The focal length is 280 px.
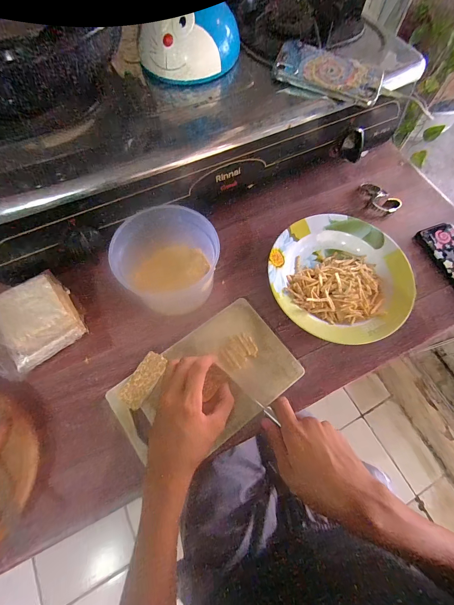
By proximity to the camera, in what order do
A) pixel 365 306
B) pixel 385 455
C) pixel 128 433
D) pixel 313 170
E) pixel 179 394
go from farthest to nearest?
1. pixel 385 455
2. pixel 313 170
3. pixel 365 306
4. pixel 128 433
5. pixel 179 394

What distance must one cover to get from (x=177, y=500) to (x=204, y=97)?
0.52 meters

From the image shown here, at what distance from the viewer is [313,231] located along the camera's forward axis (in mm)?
475

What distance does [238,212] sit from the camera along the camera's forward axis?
44.7 centimetres

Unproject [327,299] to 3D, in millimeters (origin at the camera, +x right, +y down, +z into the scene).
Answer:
(153, -4, 424)

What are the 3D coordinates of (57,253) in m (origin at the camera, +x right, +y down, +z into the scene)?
(-0.234, -0.068, 0.385)

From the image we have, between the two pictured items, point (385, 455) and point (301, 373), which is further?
point (385, 455)

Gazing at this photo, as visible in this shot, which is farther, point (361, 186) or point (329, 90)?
point (361, 186)

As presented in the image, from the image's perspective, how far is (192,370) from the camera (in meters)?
0.34

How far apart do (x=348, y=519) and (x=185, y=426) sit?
190 mm

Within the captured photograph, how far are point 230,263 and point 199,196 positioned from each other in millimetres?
116

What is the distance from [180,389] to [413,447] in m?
1.18

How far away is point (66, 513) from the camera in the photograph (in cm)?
34.0

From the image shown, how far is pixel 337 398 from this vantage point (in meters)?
1.14

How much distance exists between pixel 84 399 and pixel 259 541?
309 mm

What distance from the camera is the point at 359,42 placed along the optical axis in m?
0.47

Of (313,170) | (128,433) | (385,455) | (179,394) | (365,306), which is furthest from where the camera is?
(385,455)

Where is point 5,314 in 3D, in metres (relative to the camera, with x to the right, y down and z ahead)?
(-0.278, 0.015, 0.349)

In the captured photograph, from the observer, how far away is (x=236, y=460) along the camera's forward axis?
43.2 centimetres

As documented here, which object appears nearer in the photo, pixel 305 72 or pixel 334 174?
pixel 305 72

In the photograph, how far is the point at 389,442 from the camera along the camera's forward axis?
109.8 centimetres

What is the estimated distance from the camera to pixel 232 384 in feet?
1.27

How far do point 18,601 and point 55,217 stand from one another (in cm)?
126.2
